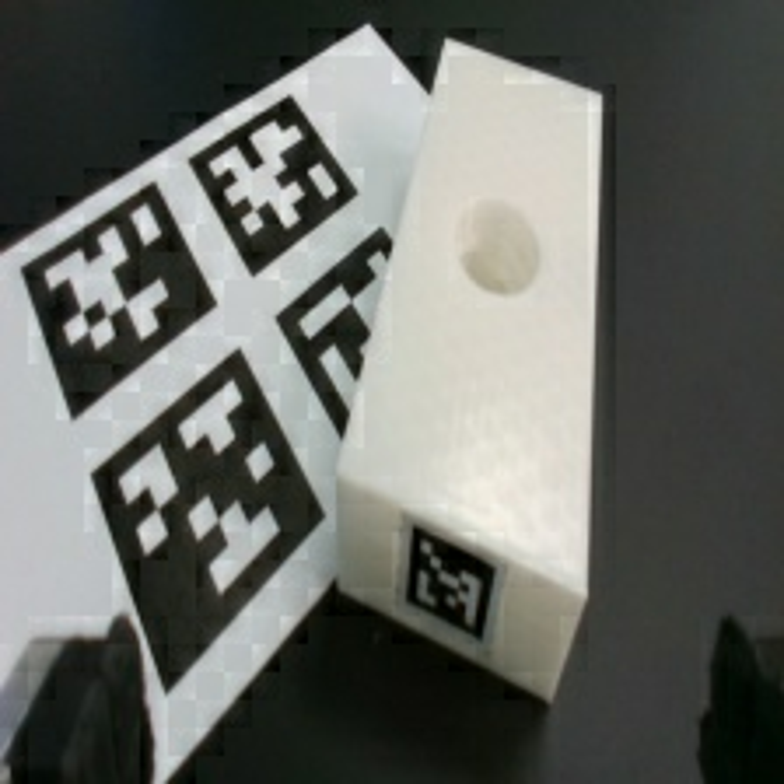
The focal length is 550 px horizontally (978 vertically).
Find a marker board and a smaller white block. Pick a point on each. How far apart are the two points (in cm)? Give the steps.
Marker board: pixel (176, 351), depth ≈ 18.0 cm
Smaller white block: pixel (484, 351), depth ≈ 14.7 cm
Gap in the image plane ≈ 9.5 cm
Depth gap = 18.0 − 14.7 = 3.3 cm
Total distance = √(gap in the image plane² + depth gap²) = √(9.5² + 3.3²) = 10.1 cm
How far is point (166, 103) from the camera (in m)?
0.234
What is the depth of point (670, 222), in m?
0.226
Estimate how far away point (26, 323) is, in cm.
18.0
